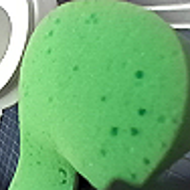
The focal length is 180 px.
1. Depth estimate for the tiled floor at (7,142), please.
Maybe 99.7 cm.
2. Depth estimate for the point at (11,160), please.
Maybe 96.2 cm.
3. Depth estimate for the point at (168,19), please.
Maybe 60.7 cm.
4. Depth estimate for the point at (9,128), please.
Maybe 100.5 cm.
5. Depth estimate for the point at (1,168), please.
Maybe 100.0 cm.
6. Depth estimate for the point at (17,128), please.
Maybe 96.3 cm.
